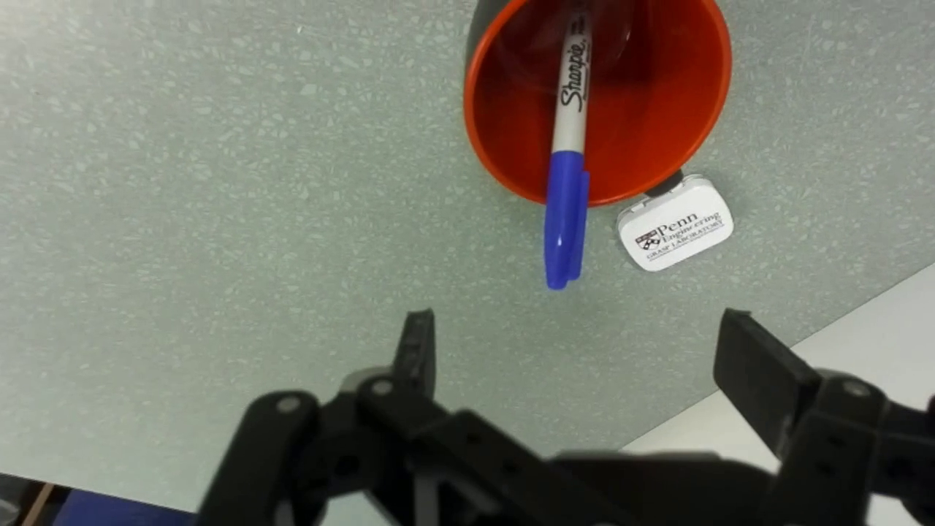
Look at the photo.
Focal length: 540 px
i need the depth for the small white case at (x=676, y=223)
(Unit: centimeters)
31.1 centimeters.

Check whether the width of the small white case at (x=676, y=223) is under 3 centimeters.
No.

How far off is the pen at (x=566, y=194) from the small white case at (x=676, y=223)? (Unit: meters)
0.144 meters.

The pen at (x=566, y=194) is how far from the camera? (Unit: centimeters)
19.5 centimeters.

